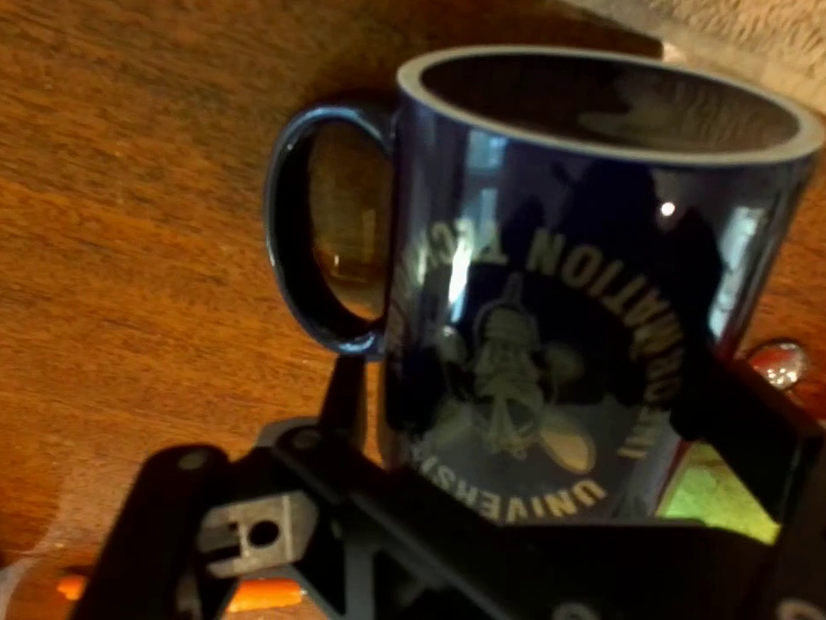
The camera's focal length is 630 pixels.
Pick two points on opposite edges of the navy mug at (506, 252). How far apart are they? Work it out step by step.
True span: about 11.7 cm
Opposite edges: (274, 153), (734, 350)
Span in the image = sqrt((734 - 274)^2 + (350 - 153)^2) = 500 px
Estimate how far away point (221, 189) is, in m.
0.178
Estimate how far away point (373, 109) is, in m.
0.155
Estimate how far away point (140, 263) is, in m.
0.191
